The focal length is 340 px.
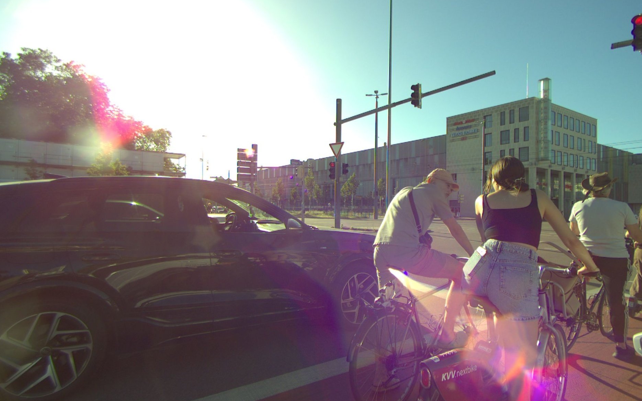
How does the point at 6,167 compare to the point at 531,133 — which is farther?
the point at 531,133

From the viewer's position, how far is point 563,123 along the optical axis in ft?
220

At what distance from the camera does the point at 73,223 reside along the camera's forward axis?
2.71m

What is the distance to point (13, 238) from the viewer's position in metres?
2.34

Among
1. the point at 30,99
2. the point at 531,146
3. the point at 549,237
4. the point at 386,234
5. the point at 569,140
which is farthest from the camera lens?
the point at 569,140

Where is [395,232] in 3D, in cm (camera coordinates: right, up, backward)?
(54, -22, -247)

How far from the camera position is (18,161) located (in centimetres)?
3800

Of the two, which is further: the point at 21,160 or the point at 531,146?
the point at 531,146

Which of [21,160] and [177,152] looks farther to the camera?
[177,152]

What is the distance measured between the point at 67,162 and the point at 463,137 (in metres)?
67.4

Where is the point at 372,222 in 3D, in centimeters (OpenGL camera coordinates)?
(40, -17, -259)

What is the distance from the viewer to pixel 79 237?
2592mm

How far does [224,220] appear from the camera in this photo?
4717 mm

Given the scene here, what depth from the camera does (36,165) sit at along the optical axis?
127 ft

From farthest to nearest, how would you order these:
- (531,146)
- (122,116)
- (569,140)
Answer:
(569,140) > (531,146) > (122,116)

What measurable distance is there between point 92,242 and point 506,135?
7224 centimetres

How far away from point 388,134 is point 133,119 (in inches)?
2409

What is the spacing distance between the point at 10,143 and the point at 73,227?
48.1 m

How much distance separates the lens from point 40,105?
4603cm

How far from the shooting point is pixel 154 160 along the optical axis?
44.9 metres

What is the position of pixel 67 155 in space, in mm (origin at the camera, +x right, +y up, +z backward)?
(-30172, 5132, -40473)

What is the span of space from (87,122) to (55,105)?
4.38 m

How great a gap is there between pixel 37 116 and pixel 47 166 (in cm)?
1314
